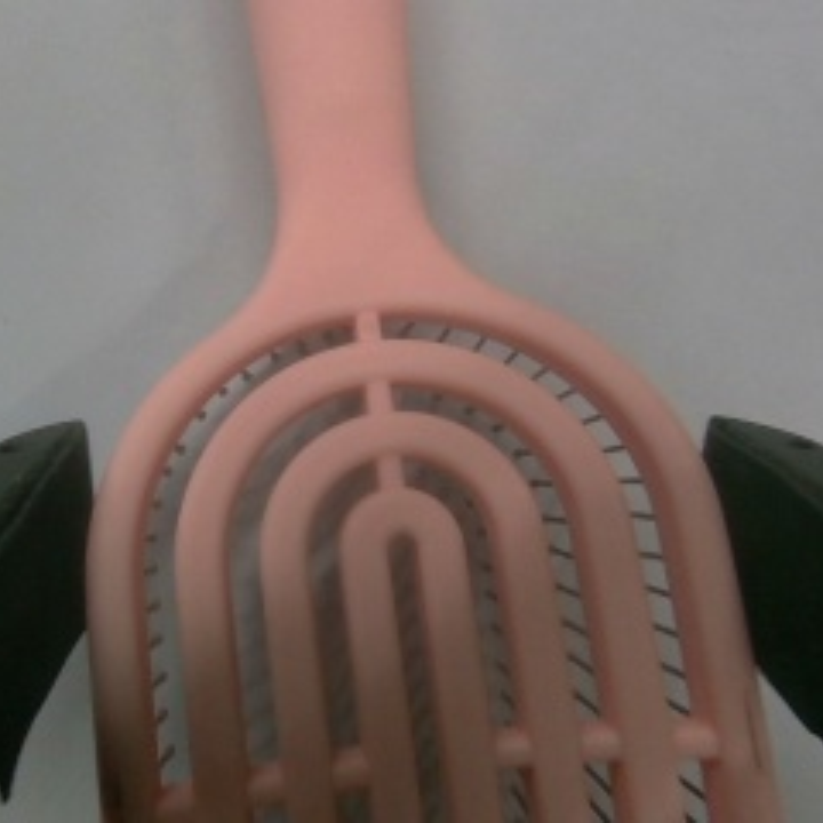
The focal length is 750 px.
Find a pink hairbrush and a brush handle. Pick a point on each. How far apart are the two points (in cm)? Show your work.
Pink hairbrush: at (416, 612), depth ≈ 9.0 cm
Brush handle: at (330, 53), depth ≈ 10.3 cm
Difference across the image ≈ 7.5 cm
Depth difference = 10.3 − 9.0 = 1.3 cm
Total distance = √(difference across the image² + depth difference²) = √(7.5² + 1.3²) = 7.6 cm
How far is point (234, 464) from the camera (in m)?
0.089
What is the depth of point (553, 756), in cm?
8.4
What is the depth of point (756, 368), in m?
0.129
